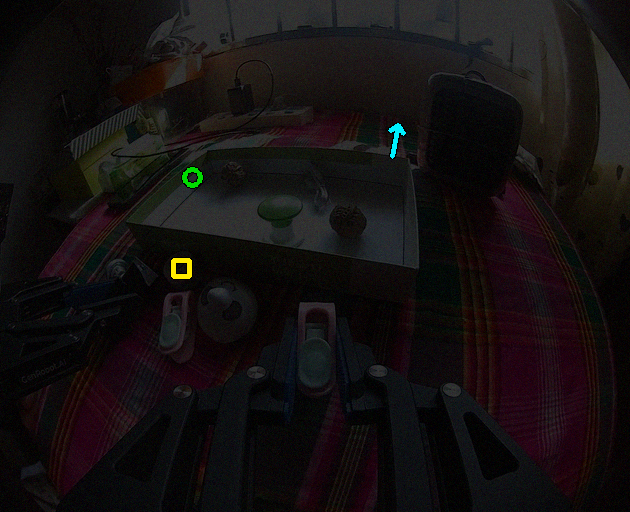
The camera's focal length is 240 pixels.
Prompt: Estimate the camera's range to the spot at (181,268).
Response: 0.157 meters

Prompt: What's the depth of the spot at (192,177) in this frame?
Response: 0.249 meters

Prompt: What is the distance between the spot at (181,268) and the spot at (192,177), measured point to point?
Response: 0.149 meters

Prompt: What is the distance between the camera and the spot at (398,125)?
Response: 0.406 meters

